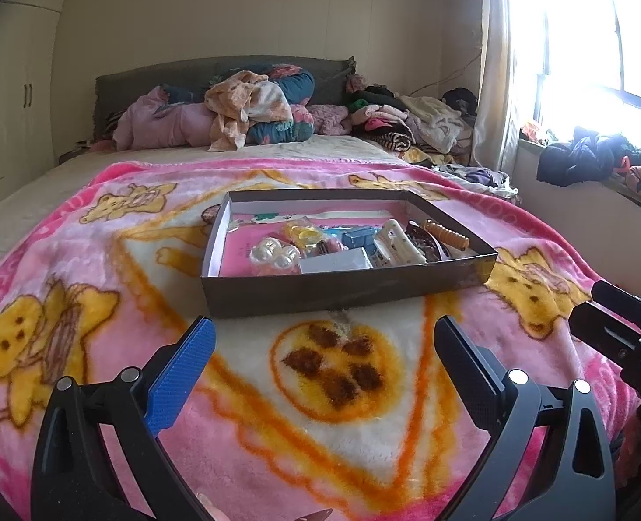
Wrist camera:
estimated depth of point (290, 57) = 170.4 cm.
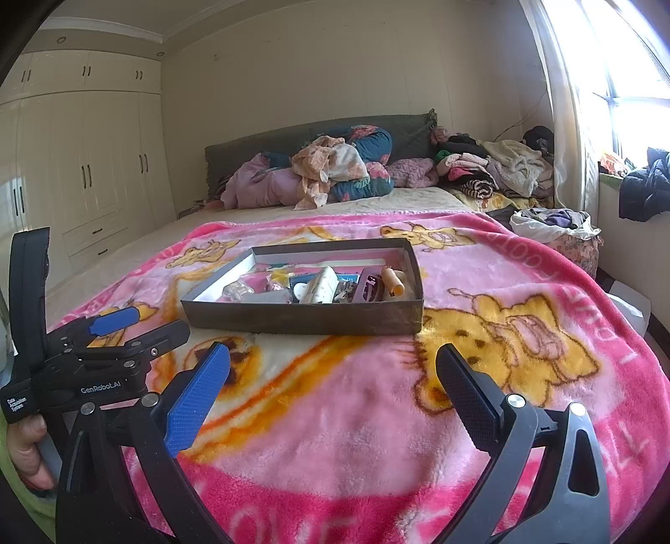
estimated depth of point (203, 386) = 8.4 cm.
